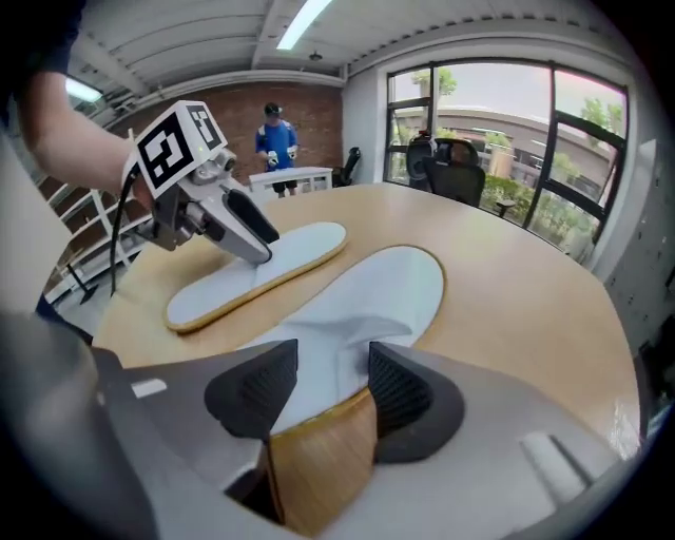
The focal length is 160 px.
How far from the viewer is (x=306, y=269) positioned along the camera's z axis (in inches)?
7.29

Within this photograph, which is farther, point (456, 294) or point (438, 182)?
point (438, 182)

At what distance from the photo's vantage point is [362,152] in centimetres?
281.1

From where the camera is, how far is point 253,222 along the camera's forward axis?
0.681 feet

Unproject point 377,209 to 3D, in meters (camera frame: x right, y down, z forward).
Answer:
(0.105, -0.137, 0.379)

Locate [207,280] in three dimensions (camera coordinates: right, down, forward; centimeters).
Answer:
(-16.8, 2.1, 17.5)

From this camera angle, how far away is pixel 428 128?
173.9 cm

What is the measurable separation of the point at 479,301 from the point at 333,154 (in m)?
4.003

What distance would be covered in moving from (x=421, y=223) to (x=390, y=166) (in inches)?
125.41

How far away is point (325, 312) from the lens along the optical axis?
0.386 ft

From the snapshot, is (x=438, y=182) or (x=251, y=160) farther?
(x=251, y=160)

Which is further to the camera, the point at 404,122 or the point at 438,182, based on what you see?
the point at 404,122

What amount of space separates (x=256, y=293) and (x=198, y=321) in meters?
0.066

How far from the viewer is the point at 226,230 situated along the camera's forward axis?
0.143 metres

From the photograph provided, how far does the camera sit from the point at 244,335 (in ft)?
0.391

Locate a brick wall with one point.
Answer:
(235,127)

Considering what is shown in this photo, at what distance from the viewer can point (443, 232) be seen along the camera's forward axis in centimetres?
27.2

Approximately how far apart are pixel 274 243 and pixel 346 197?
32.6cm
